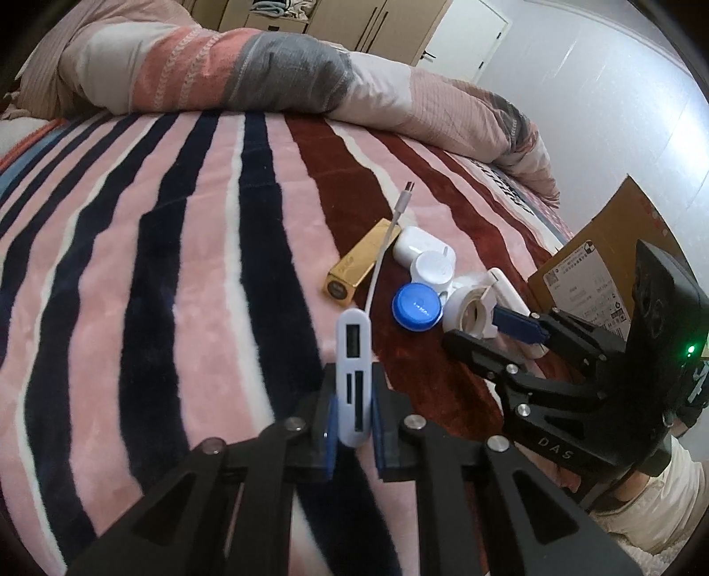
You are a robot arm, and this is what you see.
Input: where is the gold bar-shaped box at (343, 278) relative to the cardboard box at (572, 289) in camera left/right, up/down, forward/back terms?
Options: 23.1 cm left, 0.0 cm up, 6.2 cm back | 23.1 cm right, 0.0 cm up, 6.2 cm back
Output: 23.1 cm left, 0.0 cm up, 6.2 cm back
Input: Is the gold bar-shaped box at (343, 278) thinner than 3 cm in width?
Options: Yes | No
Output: Yes
